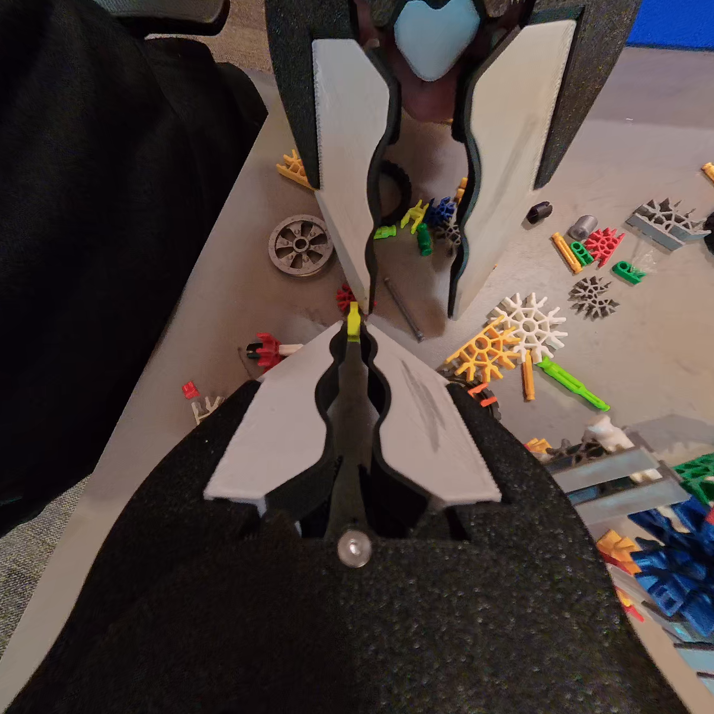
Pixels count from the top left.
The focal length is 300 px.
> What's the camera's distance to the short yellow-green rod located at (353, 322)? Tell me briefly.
Depth: 14.5 cm.
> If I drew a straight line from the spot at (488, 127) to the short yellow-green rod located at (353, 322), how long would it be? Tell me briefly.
Somewhere around 8.7 cm.
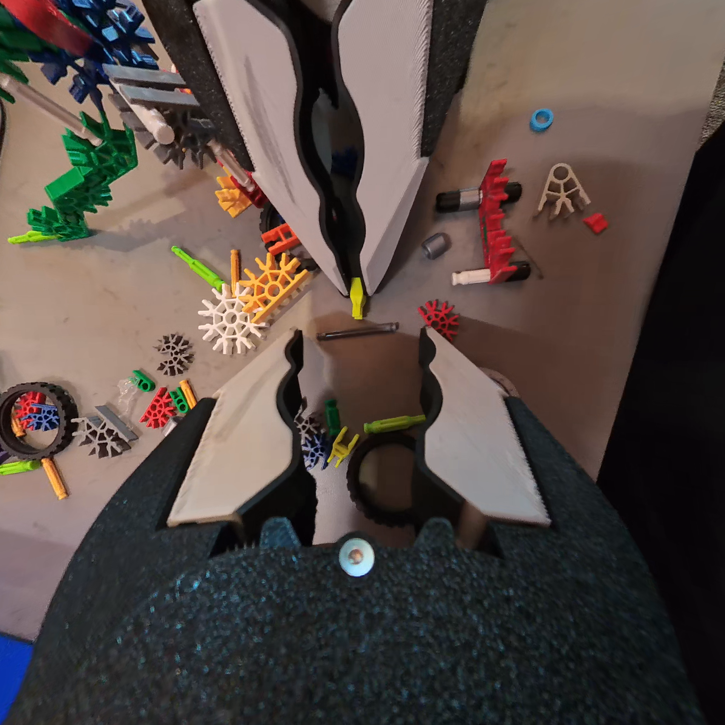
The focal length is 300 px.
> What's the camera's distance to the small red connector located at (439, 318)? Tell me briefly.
Depth: 14.8 cm.
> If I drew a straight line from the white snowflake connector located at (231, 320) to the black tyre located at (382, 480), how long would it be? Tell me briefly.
Somewhere around 11.6 cm.
